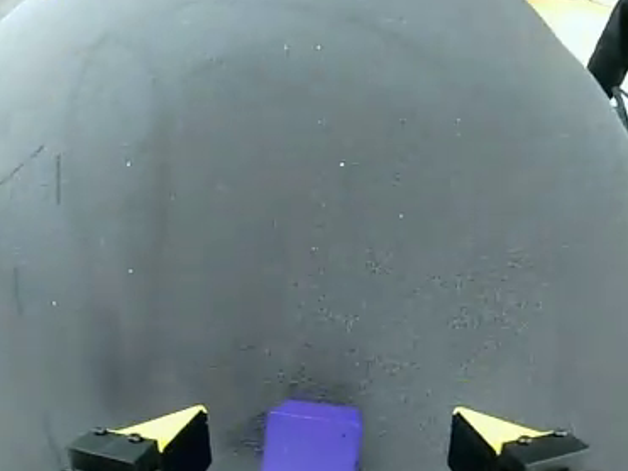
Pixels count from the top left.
Weighing the point at (462, 415) against the point at (601, 231) for camera distance, the nearer is the point at (462, 415).
Measured from the camera, the purple cube at (312, 454) is 0.098 m away.
Between the point at (180, 456) and the point at (549, 254), the greater distance from the camera belongs to the point at (549, 254).
The z-distance from the camera to the point at (449, 190) is 0.153 m.
The point at (525, 414) sits 0.120 m from the camera.
